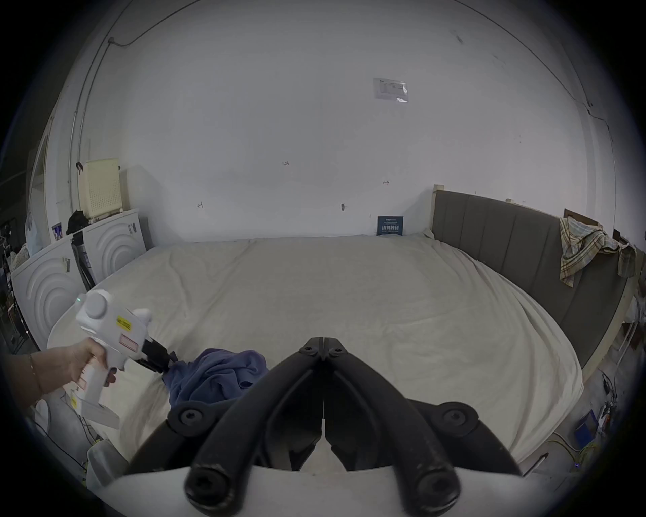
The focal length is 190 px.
Operator: The surface at (355, 335) is how far from the camera?
Robot: 40.9 centimetres
Operator: The surface at (270, 144) and the surface at (423, 226): which is further from the camera?
Robot: The surface at (423, 226)
Operator: Could you estimate how far the surface at (474, 168) is from the camera?
Robot: 100.1 centimetres
Operator: What distance separates the surface at (355, 335) from the surface at (270, 144)?
Robot: 111.8 centimetres
Operator: Compute the norm of the vector from the surface at (474, 168) to the surface at (430, 206).
Robot: 50.5 centimetres
